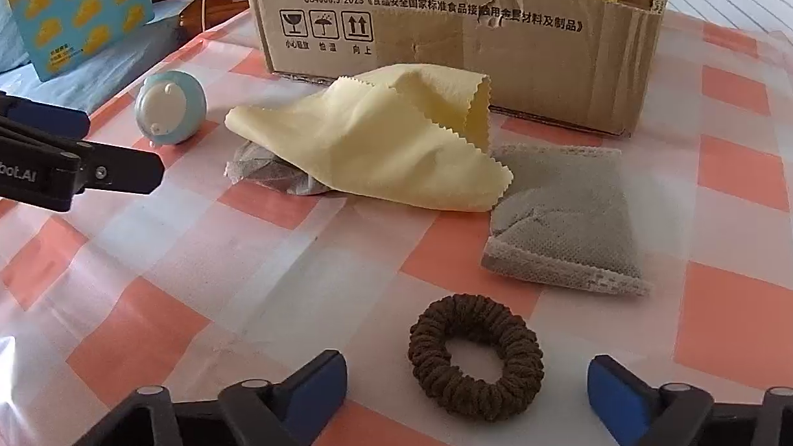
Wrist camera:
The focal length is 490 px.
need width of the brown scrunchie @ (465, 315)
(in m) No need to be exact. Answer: 0.05 meters or so.
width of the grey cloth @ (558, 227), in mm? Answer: Something like 58 millimeters.
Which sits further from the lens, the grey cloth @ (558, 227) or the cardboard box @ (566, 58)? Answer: The cardboard box is further away.
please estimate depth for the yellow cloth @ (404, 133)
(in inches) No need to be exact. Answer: 8 inches.
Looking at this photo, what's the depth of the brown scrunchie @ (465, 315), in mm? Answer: Its depth is about 162 millimeters.
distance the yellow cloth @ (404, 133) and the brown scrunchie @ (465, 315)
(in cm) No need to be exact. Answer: It's about 9 centimeters.
